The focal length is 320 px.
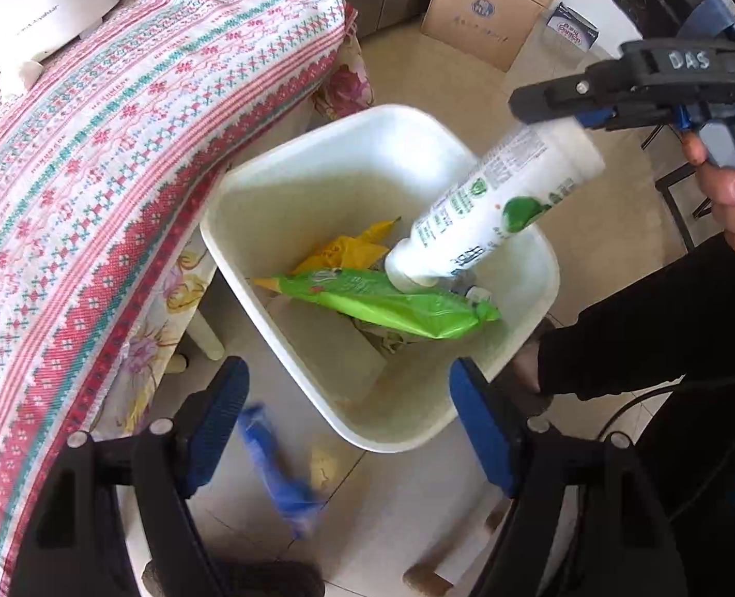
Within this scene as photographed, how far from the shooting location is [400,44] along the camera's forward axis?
0.692m

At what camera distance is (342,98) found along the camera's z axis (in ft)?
1.074

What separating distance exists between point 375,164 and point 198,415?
25.3cm

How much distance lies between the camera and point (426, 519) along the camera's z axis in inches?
15.63

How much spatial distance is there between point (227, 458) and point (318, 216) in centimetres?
34.1

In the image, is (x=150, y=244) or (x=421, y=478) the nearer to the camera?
(x=150, y=244)

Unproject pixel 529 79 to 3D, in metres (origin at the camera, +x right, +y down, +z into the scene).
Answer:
(0.581, -0.745, 0.803)

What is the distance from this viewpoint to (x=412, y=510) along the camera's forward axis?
15.65 inches

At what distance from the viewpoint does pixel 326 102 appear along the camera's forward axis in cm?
33.8

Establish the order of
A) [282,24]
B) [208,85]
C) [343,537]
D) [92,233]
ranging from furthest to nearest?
[343,537]
[282,24]
[208,85]
[92,233]

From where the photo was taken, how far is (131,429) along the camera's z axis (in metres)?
0.169

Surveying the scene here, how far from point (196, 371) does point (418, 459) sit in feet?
1.126

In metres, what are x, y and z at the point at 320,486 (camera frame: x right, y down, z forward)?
(-0.061, 0.264, 0.385)

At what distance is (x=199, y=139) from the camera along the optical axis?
0.149m

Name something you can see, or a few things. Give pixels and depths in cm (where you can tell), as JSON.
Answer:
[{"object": "blue wrapper", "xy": [279, 476], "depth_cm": 37.6}, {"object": "white bottle", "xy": [496, 208]}, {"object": "green bag", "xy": [388, 303]}, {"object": "patterned cloth", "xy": [104, 171], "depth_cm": 13.3}, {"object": "yellow wrapper", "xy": [347, 251]}, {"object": "pale scrap", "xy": [323, 466], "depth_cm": 39.3}]

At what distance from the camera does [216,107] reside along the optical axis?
15.5cm

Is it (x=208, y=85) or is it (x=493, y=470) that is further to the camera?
(x=208, y=85)

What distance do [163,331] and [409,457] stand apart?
1.220 feet
